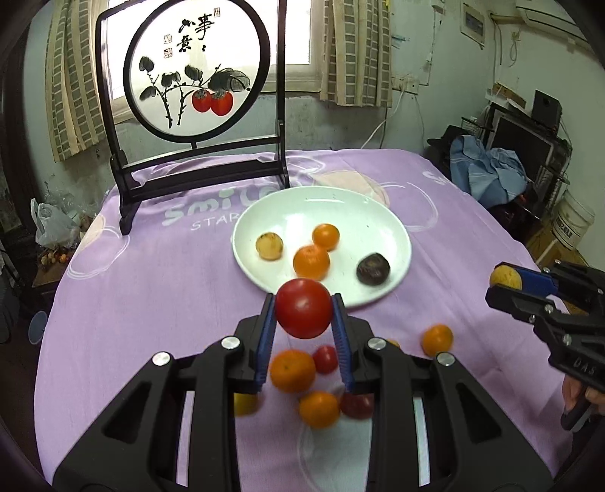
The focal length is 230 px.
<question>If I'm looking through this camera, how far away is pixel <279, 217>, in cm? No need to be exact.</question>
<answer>Somewhere near 38 centimeters.</answer>
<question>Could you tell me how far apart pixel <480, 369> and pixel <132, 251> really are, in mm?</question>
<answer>Looks like 534 millimeters.</answer>
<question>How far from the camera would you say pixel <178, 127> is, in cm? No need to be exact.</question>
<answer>I'd estimate 35 centimeters.</answer>
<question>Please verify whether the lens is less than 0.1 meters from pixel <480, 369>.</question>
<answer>nope</answer>
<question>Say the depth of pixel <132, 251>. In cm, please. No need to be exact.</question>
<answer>The camera is 31 centimeters from pixel <132, 251>.</answer>
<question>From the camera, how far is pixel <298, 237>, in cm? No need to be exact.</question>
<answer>Around 36 centimeters.</answer>
